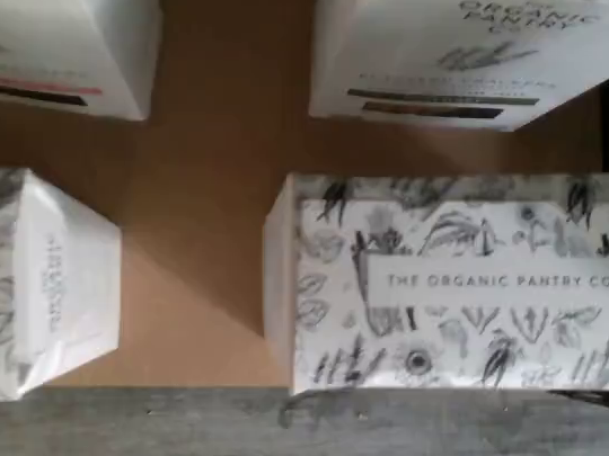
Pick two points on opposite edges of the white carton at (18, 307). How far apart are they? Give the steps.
Actual size ≈ 6.3 cm
Opposite edges: (18, 169), (18, 398)
Apparent size = 398 - 169 = 229 px
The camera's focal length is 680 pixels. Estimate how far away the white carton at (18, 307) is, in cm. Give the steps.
Depth = focal length × actual size / apparent size = 680 × 6.3 / 229 = 18.7 cm
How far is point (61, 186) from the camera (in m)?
0.37
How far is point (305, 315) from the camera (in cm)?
19.3
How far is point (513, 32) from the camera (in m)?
0.26
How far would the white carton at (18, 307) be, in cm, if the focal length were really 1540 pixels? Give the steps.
Depth = focal length × actual size / apparent size = 1540 × 6.3 / 229 = 42.4 cm
